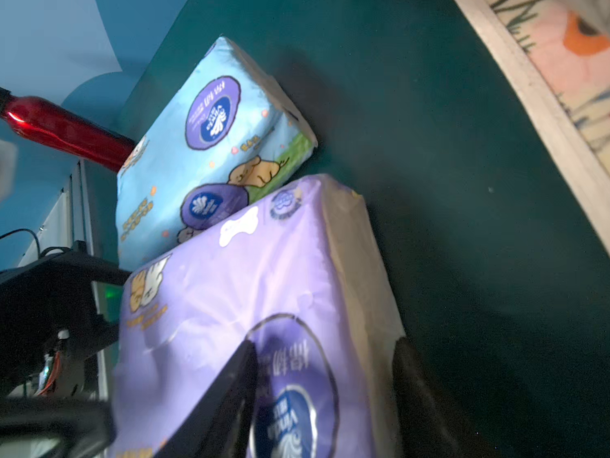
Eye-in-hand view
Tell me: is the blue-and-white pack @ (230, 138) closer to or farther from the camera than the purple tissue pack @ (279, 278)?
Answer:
farther
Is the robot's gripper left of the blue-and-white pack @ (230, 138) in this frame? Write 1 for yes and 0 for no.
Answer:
0
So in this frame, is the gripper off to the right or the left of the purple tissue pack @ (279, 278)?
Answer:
right
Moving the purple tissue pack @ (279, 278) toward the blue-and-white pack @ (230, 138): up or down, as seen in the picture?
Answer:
up
